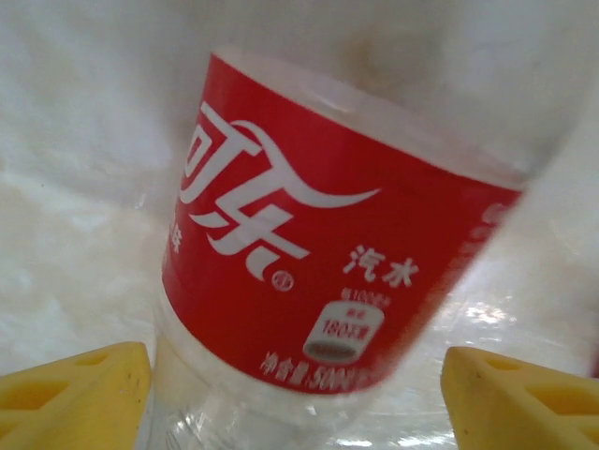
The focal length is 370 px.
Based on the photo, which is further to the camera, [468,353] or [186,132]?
[186,132]

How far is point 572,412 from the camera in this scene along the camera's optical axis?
71 millimetres

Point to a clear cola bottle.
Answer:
(310, 254)

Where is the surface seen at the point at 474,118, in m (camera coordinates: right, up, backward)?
(0.050, 0.030, -0.100)

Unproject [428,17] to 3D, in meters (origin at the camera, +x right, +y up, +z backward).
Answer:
(0.034, 0.052, -0.091)

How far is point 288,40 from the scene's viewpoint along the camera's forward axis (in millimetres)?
95

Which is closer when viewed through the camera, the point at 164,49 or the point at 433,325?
the point at 164,49

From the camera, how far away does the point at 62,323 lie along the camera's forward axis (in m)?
0.14

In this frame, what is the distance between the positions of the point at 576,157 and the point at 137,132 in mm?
127

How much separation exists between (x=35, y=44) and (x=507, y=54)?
0.413 ft

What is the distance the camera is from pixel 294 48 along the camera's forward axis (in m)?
0.10

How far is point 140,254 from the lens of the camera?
12.8 centimetres

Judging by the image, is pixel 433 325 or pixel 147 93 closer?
pixel 147 93

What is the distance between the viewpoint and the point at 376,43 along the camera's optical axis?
9.4 cm

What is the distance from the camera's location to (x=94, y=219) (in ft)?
0.40

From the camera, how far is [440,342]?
0.14m

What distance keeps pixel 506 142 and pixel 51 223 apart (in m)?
0.15

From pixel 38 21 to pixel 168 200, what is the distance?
58 mm
